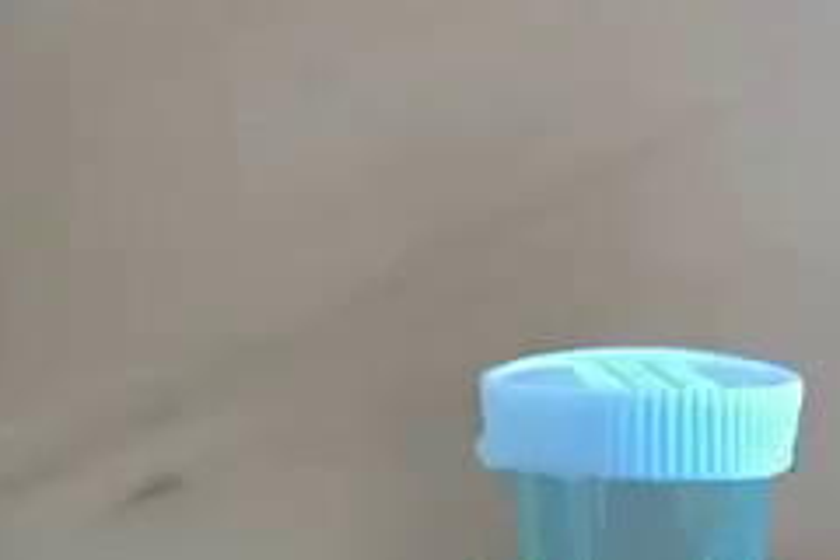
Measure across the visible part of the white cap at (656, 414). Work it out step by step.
True size ≈ 2.7 cm
Edge pixels: (484, 414), (799, 414)
Size in pixels = 799 - 484 = 315 px
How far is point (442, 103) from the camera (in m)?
0.125
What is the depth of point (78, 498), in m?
0.132
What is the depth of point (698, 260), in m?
0.129
